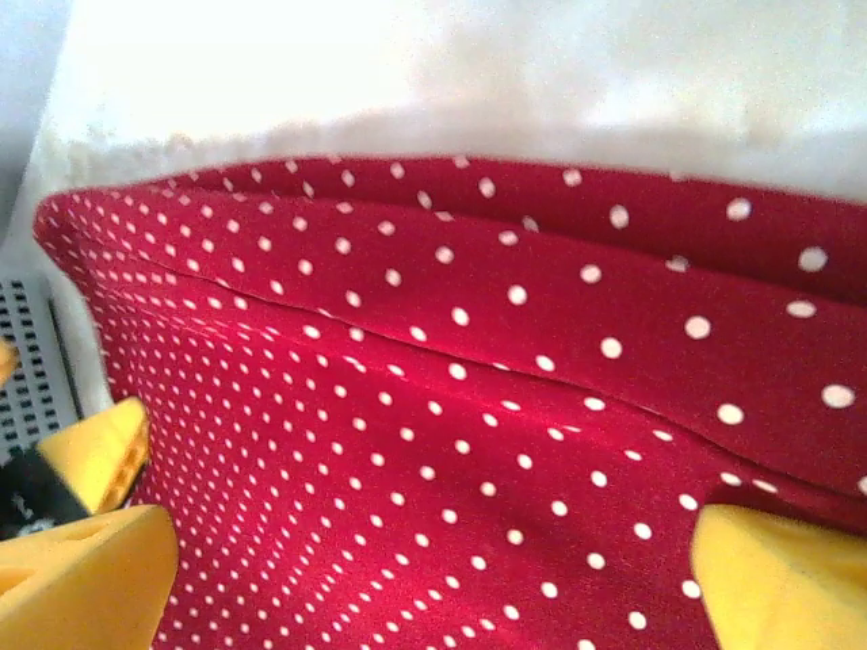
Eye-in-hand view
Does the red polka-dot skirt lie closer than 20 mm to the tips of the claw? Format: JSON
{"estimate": false}
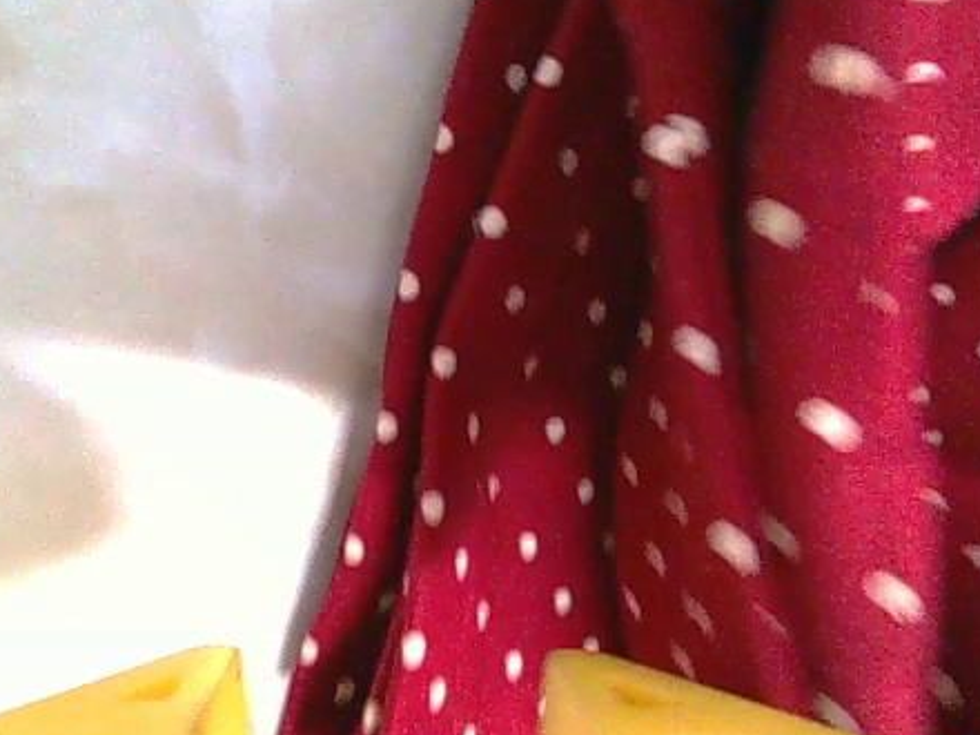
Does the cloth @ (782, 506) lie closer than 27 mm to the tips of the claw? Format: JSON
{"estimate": false}
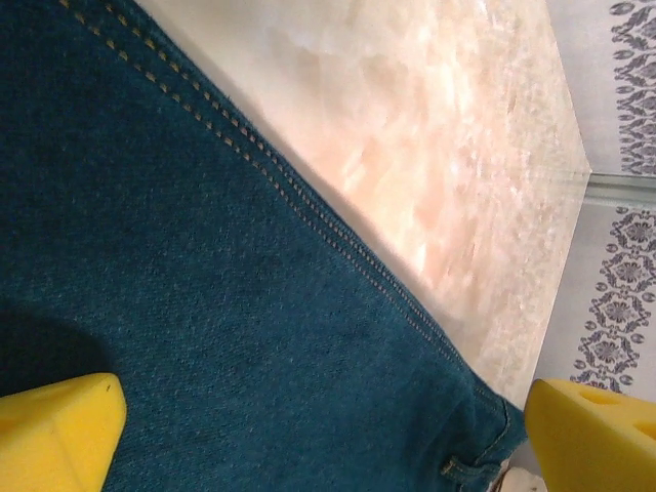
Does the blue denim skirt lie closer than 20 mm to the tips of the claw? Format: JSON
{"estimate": false}
